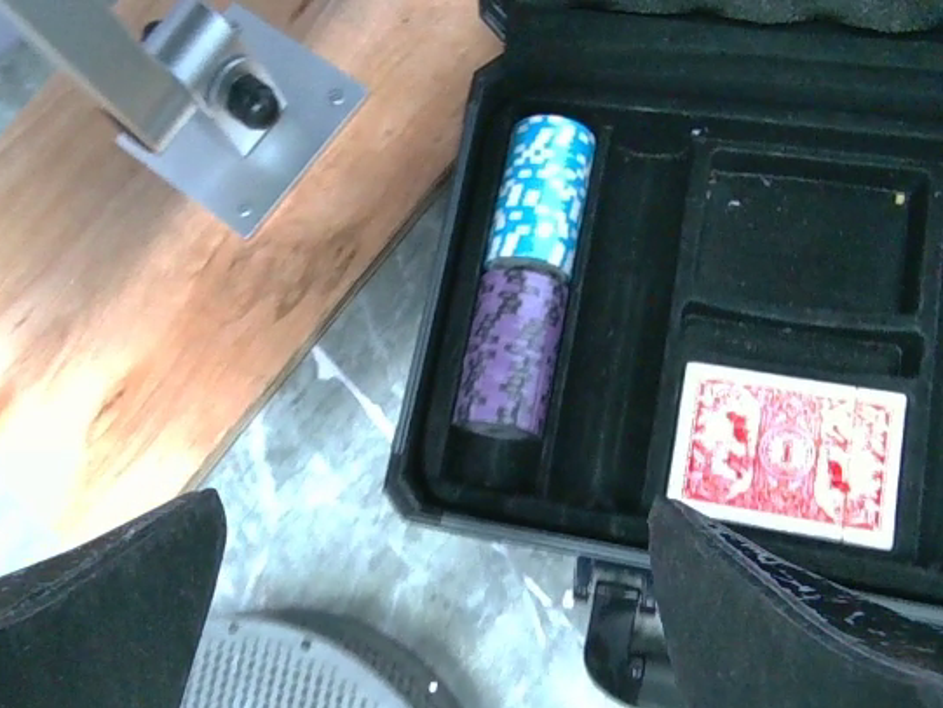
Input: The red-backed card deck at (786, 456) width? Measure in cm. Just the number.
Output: 9.1
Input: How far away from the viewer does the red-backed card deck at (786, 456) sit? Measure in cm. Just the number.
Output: 31.3
